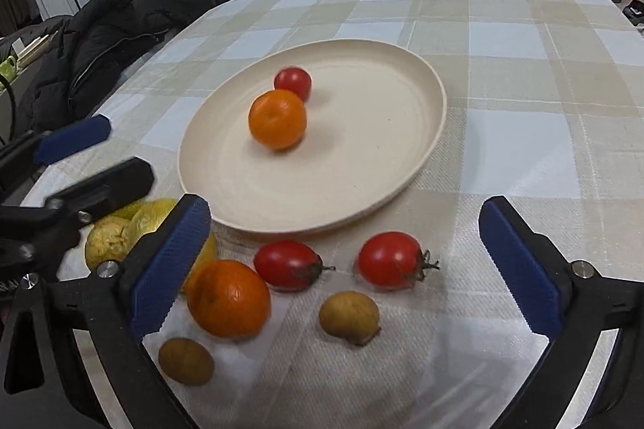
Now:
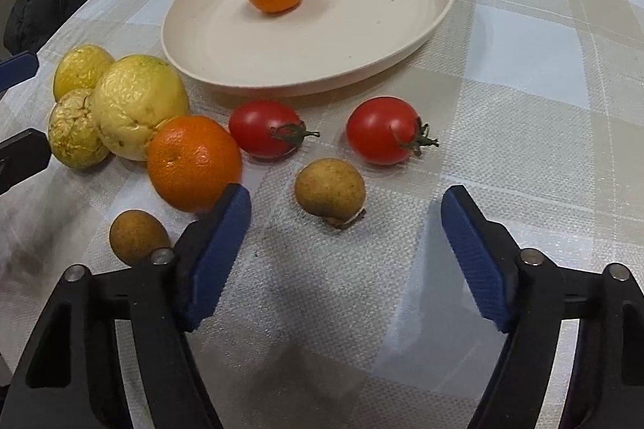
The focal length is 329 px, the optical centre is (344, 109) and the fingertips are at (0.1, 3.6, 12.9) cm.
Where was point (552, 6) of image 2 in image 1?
[540, 93]
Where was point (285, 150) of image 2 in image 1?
[306, 284]
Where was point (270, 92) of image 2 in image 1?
[288, 234]
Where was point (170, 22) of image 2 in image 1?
[184, 159]
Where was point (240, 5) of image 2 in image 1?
[248, 140]
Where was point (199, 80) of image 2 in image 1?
[221, 223]
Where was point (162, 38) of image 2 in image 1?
[178, 170]
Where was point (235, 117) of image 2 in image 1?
[259, 257]
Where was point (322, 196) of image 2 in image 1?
[343, 326]
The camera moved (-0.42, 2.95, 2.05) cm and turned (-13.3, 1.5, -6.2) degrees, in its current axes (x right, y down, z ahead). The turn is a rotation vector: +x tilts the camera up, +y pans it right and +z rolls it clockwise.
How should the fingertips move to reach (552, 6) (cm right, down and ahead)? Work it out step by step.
In image 1: (540, 93)
Lens distortion: too large to triangulate
Depth ≈ 20.2 cm
Right of the camera ≈ 15.6 cm
Down from the camera ≈ -7.8 cm
From the fingertips = (right, down, depth) − fingertips = (15.6, -7.8, 20.2) − (0.1, 3.6, 12.9) = (15.5, -11.4, 7.3) cm
Is that point where the fingertips would close? no
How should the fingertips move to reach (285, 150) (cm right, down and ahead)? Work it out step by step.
In image 1: (306, 284)
Lens distortion: too large to triangulate
Depth ≈ 13.6 cm
Right of the camera = (x − centre x) × depth ÷ focal length = (285 − 344) × 13.6 ÷ 329 = -2.4 cm
Down from the camera = (y − centre y) × depth ÷ focal length = (150 − 109) × 13.6 ÷ 329 = 1.7 cm
From the fingertips = (right, down, depth) − fingertips = (-2.4, 1.7, 13.6) − (0.1, 3.6, 12.9) = (-2.5, -1.9, 0.7) cm
Is that point where the fingertips would close? maybe
